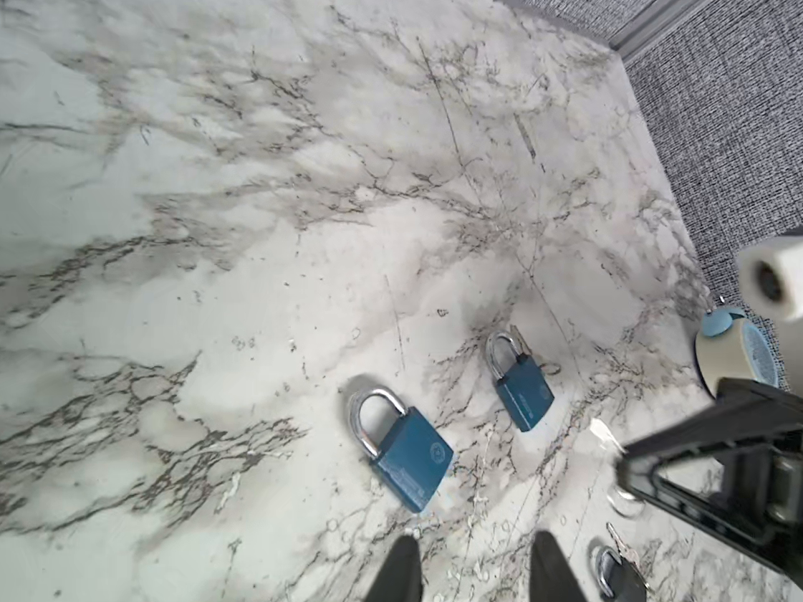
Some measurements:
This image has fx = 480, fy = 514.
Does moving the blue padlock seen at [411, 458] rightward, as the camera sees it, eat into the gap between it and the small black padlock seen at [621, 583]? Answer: Yes.
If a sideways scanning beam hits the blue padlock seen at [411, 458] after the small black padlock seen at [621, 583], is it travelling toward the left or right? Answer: Left.
